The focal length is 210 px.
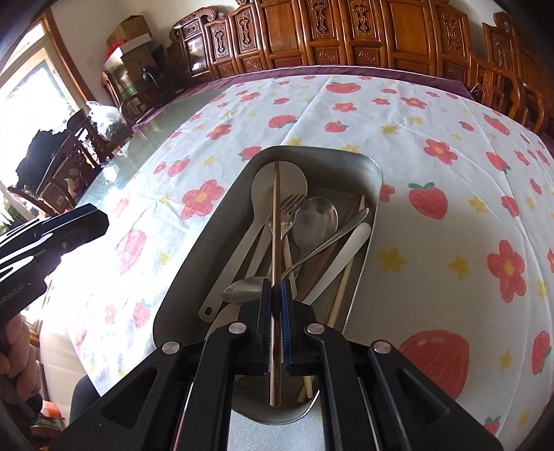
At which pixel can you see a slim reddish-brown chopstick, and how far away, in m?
(276, 222), 0.154 m

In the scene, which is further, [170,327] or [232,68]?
[232,68]

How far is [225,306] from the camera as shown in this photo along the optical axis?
0.560 feet

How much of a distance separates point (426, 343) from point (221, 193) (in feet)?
0.908

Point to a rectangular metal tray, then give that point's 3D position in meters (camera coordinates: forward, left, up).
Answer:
(364, 167), at (0.169, -0.077, 0.059)

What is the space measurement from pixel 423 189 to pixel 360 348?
0.203m

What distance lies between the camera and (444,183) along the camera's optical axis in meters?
0.188

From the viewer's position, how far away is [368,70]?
0.706 meters

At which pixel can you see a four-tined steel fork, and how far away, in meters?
[293, 205], 0.203 meters

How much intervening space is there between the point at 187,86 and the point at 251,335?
1905mm

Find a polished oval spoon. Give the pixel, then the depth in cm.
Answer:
[317,219], 18.0 cm

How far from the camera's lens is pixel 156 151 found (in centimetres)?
42.8

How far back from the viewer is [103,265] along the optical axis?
26.3cm

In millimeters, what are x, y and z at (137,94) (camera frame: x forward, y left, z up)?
(1120, 1066, 1079)

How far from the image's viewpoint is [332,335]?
7.3cm

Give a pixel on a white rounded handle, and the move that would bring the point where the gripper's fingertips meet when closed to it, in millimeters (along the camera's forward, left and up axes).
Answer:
(343, 257), offset (38, -54, 18)

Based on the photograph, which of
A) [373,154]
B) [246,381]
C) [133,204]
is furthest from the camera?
[133,204]

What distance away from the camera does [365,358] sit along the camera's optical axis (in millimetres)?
66

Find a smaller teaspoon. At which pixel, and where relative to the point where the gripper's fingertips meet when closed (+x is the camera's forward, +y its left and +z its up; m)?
(244, 290), offset (0.025, 0.024, -0.005)

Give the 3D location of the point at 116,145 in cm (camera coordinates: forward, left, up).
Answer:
(120.6, 124.0, 69.0)

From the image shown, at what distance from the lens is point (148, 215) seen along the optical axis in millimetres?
290

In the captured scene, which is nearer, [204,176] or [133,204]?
[204,176]

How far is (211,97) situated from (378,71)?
768 mm
